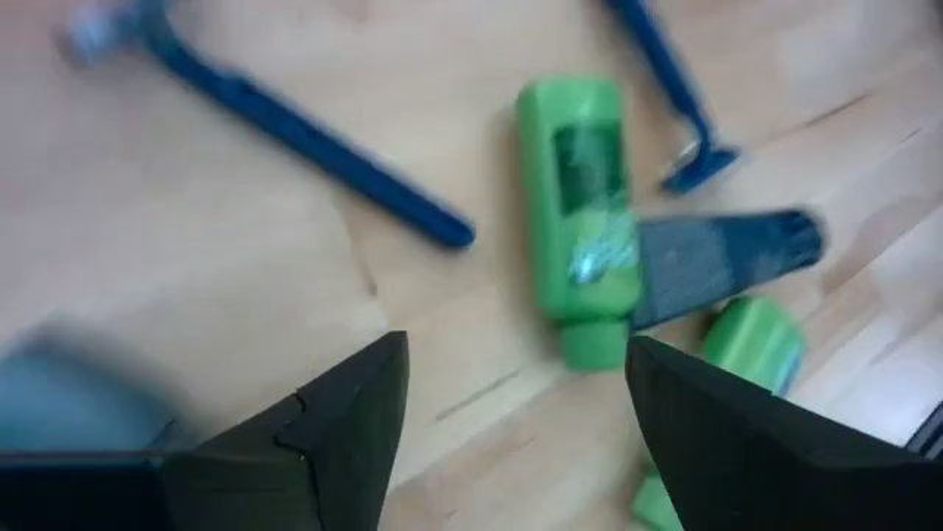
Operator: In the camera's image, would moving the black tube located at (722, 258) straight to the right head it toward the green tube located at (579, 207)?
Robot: no
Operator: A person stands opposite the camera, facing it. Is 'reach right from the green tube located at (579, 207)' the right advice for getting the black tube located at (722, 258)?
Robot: no
